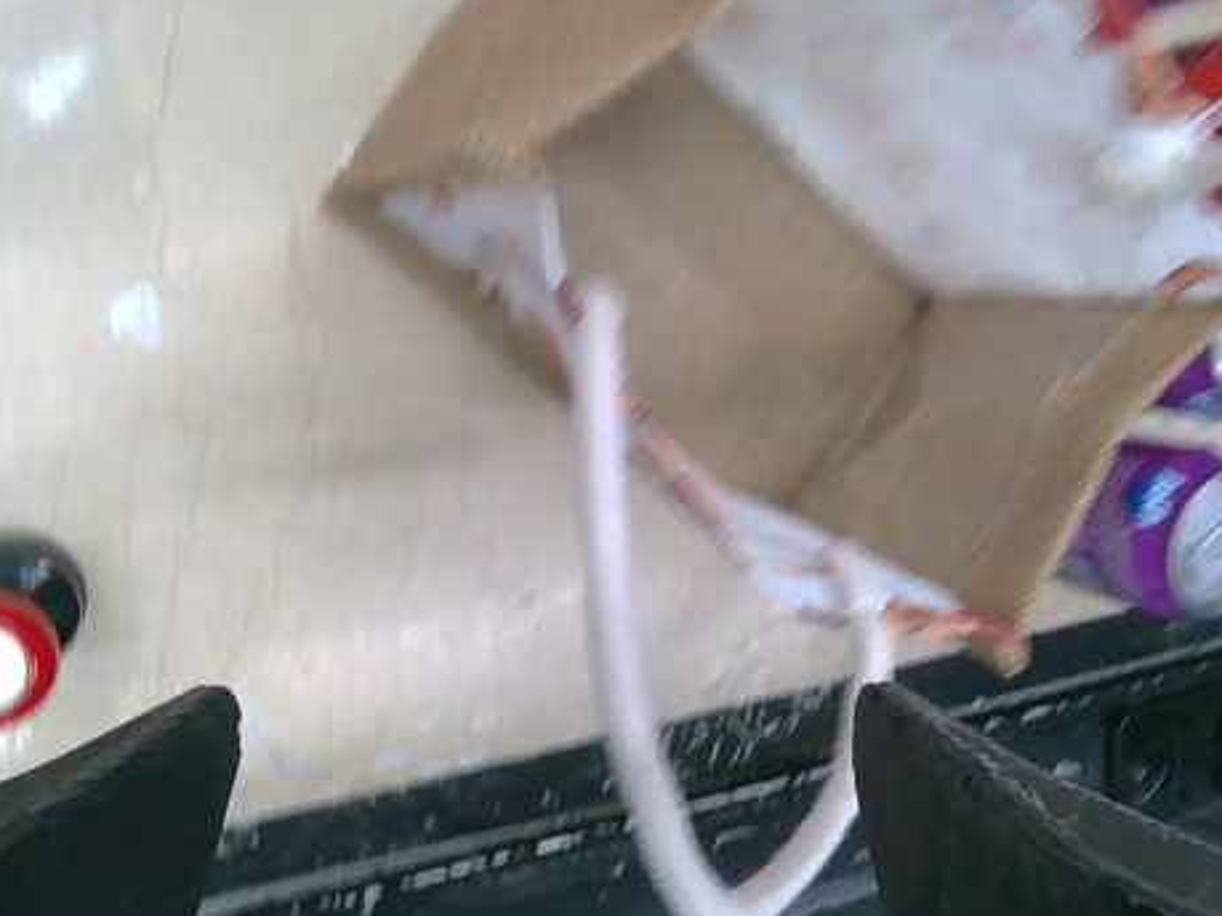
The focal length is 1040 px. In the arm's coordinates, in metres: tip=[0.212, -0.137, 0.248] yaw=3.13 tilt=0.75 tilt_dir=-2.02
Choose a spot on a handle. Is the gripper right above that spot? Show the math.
Handle: pixel (611, 579)
Spot straight below the gripper: (326, 505)
Offset right in the picture ≈ 0.028 m
Offset up in the picture ≈ 0.008 m (measured parallel to the ground, though from here the point appears below the landing spot)
Picture right, in the arm's axes = (cos(yaw), sin(yaw)) = (cos(3.13), sin(3.13)) = (-1.000, 0.012)
Picture up, in the arm's axes = (-sin(yaw), cos(yaw)) = (-0.012, -1.000)
Move = offset right × picture right + offset up × picture up = 0.028 × (-1.000, 0.012) + 0.008 × (-0.012, -1.000) = (-0.028, -0.008) m
New position = tip + move = (0.212, -0.137) + (-0.028, -0.008) = (0.184, -0.145) m
Length of the move = √((-0.028)² + (-0.008)²) = 0.029 m
Lined up (within 0.02 m)? 0.029 ≥ 0.02, so no
